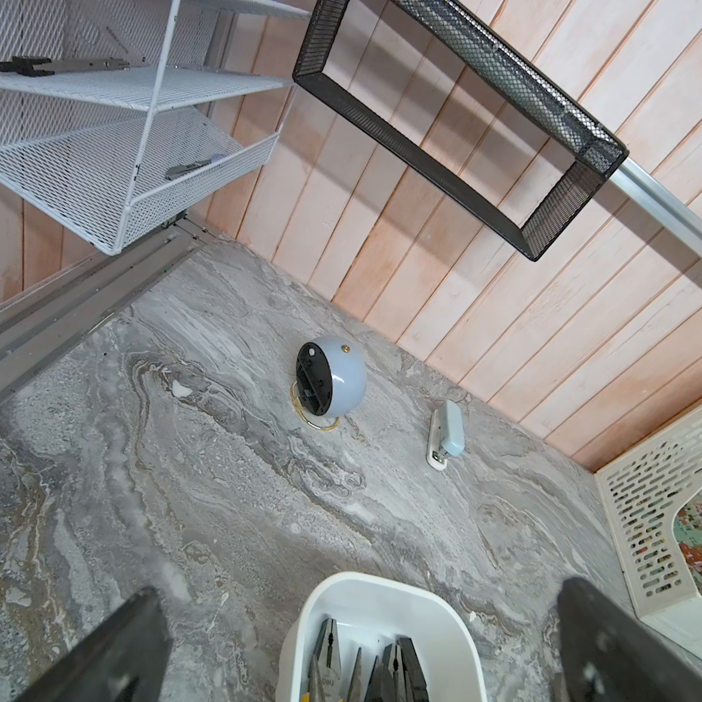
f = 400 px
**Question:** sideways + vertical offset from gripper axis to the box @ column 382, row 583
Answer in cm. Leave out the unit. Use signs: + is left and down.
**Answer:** [-1.7, 20.8]

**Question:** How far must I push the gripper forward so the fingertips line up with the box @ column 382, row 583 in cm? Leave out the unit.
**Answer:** 15.9

